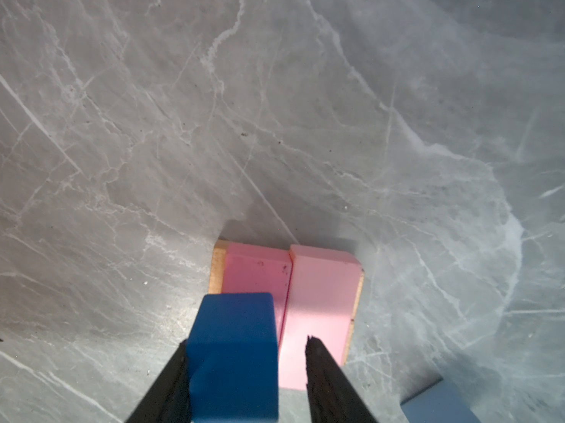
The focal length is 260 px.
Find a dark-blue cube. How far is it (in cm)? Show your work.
Pixel: (234, 352)
Endpoints: (187, 360), (278, 358)
Span in pixels = √((278 − 187)² + (360 − 358)²) = 91 px
Physical span ≈ 2.9 cm
Distance from the camera = focal length × physical span / span in pixels = 260 × 2.9 / 91 = 8.3 cm
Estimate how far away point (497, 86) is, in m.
0.125
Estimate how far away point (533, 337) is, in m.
0.146
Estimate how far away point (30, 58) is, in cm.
12.5
